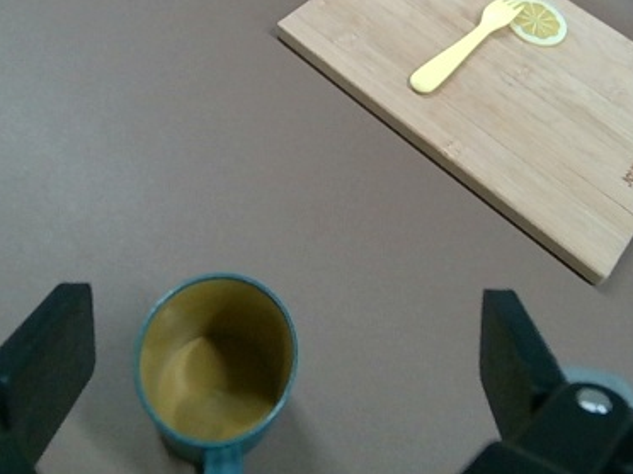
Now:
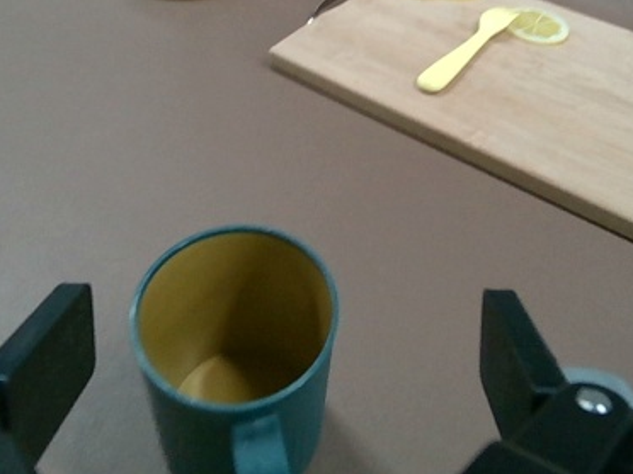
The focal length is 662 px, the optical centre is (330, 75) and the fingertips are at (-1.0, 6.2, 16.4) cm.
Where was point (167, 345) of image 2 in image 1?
[159, 344]
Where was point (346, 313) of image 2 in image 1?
[312, 307]
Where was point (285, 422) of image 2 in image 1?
[244, 447]
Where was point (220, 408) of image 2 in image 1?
[196, 442]
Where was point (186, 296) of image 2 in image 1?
[177, 314]
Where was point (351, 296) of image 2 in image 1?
[320, 293]
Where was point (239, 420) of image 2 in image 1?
[210, 449]
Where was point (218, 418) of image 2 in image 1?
[194, 447]
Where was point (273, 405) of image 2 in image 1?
[236, 442]
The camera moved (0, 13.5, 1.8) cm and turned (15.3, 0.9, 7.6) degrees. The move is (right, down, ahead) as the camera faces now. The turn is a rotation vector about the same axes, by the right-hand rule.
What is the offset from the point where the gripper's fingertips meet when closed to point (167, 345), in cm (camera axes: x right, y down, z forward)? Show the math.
Same point in image 1: (159, 344)
Lens distortion: small
Without the rotation = (159, 344) rotated by (-15.3, -0.9, -7.6) degrees = (174, 609)
Disparity in y = 609 - 345 = 264 px
Pixels from centre = 609 - 75 = 534 px
Depth = (focal length × move down - pixels from centre × move ahead) / disparity = (662 × 13.5 - 534 × 1.8) / 264 = (8937 - 961.2) / 264 = 7975.8 / 264 = 30.2 cm
Right of the camera ≈ -7.5 cm
Down from the camera ≈ 12.5 cm
Offset = (right, down, depth) - fingertips = (-7.5, 12.5, 30.2) - (-1.0, 6.2, 16.4) = (-6.5, 6.3, 13.8) cm
If I closed now, would that point be between the fingertips? no
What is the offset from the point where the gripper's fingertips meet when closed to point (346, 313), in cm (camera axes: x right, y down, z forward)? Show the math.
Same point in image 1: (312, 307)
Lens distortion: small
Without the rotation = (312, 307) rotated by (-15.3, -0.9, -7.6) degrees = (346, 533)
Disparity in y = 533 - 313 = 220 px
Pixels from centre = 533 - 75 = 458 px
Depth = (focal length × move down - pixels from centre × move ahead) / disparity = (662 × 13.5 - 458 × 1.8) / 220 = (8937 - 824.4) / 220 = 8112.6 / 220 = 36.9 cm
Right of the camera = (x - centre x) × depth / focal length = (346 - 330) × 36.9 / 662 = 0.9 cm
Down from the camera = (y - centre y) × depth / focal length = (313 - 75) × 36.9 / 662 = 13.3 cm
Offset = (right, down, depth) - fingertips = (0.9, 13.3, 36.9) - (-1.0, 6.2, 16.4) = (1.9, 7.1, 20.5) cm
If I closed now, would that point be between the fingertips? no
